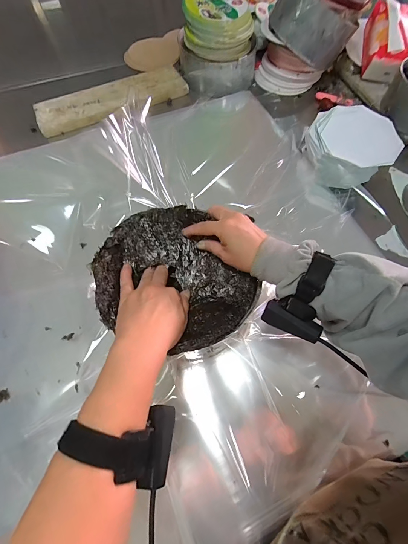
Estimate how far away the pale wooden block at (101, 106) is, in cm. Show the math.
Opposite edges: (36, 123), (184, 80)
Actual span ≈ 35.5 cm
Span in the image = √((184 - 36)² + (123 - 80)²) = 154 px
Focal length ≈ 280 px
Distance = focal length · actual span / span in the image = 280 · 35.5 / 154 = 64.5 cm
